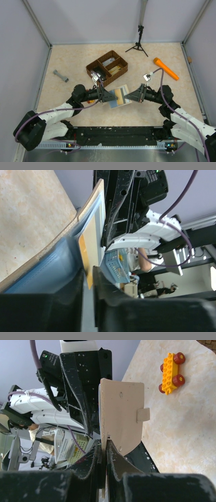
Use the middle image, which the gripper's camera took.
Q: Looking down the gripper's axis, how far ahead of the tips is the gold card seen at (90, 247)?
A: 1.5 cm along the approach axis.
